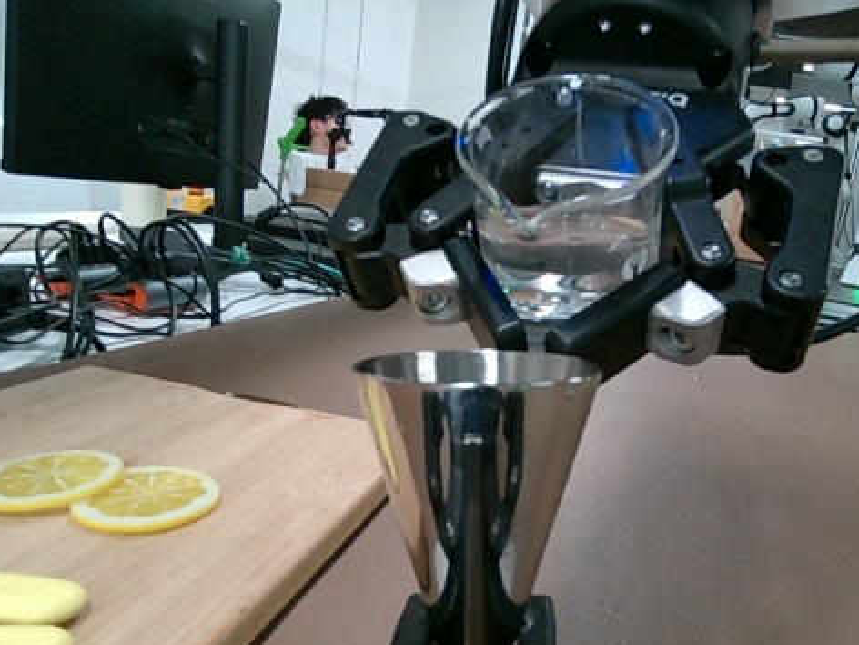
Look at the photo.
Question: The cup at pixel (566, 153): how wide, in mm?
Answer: It's about 50 mm across.

